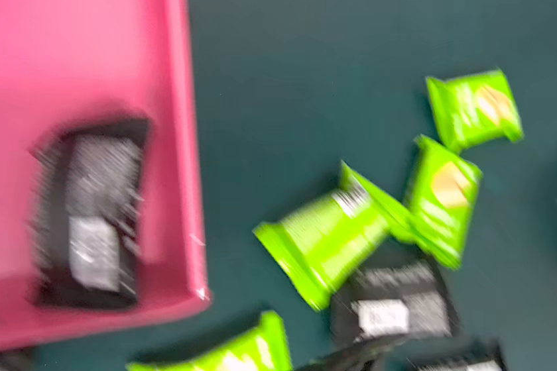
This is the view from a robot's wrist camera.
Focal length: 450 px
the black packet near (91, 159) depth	0.186 metres
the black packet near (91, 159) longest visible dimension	0.072 metres
